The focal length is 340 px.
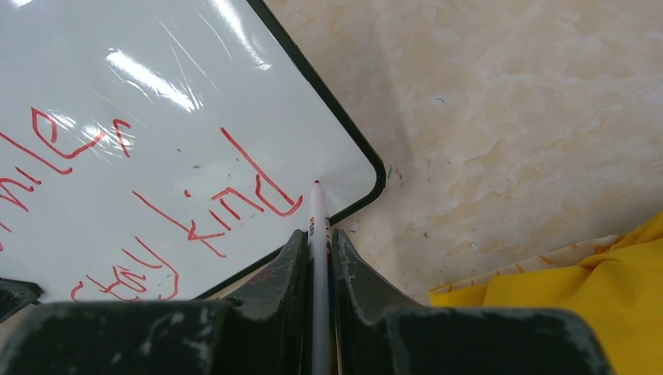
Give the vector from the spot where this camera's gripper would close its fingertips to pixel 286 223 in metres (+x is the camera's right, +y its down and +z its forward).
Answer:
(-0.026, 0.001, 0.071)

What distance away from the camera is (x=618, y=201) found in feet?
0.584

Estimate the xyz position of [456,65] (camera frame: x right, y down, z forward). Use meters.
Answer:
(0.091, -0.092, 0.248)

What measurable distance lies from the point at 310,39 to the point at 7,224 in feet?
0.930

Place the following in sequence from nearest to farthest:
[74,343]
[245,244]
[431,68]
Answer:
[74,343]
[245,244]
[431,68]

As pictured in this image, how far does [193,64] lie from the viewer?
171mm

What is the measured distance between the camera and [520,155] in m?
0.208

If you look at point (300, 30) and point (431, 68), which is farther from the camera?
point (300, 30)

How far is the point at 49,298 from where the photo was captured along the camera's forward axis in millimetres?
269

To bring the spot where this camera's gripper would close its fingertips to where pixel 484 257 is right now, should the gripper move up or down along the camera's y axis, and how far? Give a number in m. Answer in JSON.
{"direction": "down", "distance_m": 0.020}

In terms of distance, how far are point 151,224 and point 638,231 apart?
0.269 m

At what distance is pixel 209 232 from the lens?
0.227 meters

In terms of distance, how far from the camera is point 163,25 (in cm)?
16.3

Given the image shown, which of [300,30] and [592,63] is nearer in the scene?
[592,63]

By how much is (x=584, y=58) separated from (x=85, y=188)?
1.063ft

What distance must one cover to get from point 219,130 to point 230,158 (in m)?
0.018

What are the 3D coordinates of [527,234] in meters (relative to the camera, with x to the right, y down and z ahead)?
(0.113, 0.026, 0.193)

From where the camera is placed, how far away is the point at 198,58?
170 mm

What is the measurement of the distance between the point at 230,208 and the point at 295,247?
0.360 feet

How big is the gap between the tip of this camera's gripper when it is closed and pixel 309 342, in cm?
6.1

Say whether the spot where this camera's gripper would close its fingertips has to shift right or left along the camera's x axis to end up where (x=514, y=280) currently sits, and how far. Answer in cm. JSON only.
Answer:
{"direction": "right", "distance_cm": 8.2}

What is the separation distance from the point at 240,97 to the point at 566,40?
0.686ft

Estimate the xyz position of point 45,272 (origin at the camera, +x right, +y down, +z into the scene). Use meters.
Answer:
(-0.217, 0.063, 0.253)

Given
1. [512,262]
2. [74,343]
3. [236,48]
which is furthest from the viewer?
[512,262]

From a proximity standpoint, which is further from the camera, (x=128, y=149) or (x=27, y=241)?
(x=27, y=241)

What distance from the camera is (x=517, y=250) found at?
19.3 centimetres

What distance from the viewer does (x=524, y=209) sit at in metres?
0.198
